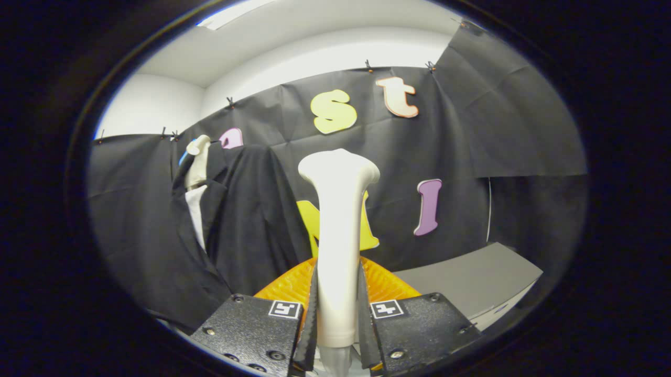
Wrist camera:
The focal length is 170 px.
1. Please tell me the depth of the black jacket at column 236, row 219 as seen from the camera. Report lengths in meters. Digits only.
0.274
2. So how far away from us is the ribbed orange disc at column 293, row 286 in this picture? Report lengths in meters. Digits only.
0.089
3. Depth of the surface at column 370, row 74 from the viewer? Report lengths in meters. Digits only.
0.645
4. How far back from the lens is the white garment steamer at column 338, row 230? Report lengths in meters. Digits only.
0.124
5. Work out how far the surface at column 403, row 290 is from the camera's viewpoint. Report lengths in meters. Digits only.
0.080
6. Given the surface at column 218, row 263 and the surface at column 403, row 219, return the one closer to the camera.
surface at column 218, row 263
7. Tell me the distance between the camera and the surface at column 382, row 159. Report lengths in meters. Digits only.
0.658
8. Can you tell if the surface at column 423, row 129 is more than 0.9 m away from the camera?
no
